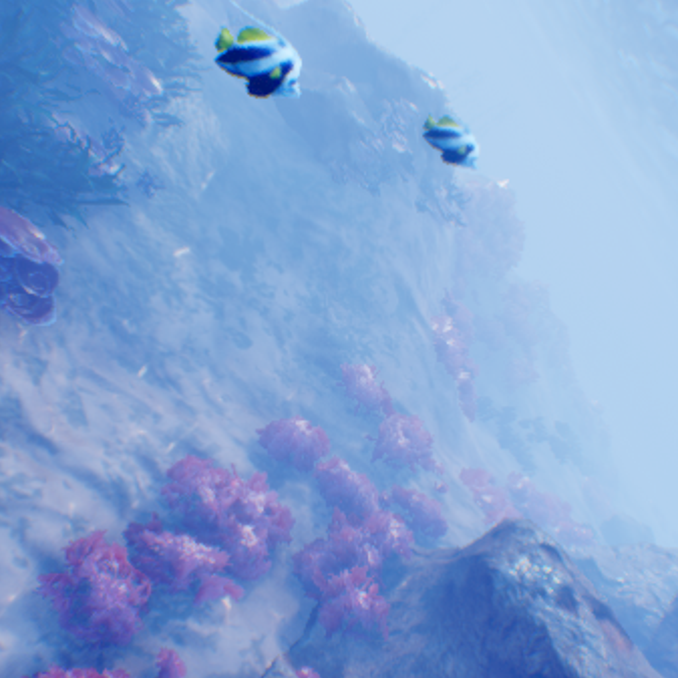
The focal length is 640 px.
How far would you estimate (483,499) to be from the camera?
16688 mm

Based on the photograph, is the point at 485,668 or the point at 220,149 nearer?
the point at 485,668

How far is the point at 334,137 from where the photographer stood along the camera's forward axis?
59.2 ft

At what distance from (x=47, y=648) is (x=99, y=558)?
3.58 feet

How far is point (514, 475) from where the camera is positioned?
839 inches

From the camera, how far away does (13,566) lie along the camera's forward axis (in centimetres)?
743

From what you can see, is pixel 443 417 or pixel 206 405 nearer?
pixel 206 405

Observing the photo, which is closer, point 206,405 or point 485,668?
point 485,668

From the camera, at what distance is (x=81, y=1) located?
1172cm

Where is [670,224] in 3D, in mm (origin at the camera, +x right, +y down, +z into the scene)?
(25615, -8822, 49460)

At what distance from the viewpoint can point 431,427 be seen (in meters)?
17.4

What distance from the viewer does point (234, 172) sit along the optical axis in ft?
50.9

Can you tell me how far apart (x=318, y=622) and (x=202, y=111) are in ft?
38.8

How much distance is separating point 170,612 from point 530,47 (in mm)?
64979

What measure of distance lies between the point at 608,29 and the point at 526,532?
102 feet

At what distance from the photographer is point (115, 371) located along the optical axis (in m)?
10.8

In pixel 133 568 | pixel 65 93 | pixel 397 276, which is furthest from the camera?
pixel 397 276

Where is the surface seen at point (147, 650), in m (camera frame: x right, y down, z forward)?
(-2.27, 3.71, 7.65)

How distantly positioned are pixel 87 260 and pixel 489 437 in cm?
1844

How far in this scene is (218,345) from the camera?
42.9 feet

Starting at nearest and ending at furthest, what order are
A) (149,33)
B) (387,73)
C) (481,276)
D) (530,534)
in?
(530,534)
(149,33)
(387,73)
(481,276)

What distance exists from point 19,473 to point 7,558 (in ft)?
3.84

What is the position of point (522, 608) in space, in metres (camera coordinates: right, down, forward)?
(2.44, 3.60, 8.54)
